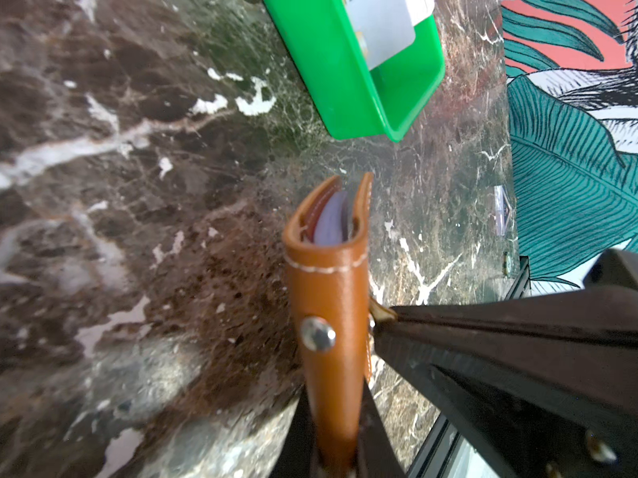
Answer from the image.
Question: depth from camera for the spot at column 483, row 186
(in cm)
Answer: 35.7

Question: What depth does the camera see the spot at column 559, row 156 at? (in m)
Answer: 0.497

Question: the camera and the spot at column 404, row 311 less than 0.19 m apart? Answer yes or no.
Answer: yes

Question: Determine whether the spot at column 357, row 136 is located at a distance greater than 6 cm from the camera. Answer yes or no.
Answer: yes

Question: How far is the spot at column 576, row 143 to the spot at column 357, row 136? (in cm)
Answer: 59.2

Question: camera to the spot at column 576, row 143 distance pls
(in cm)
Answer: 47.6

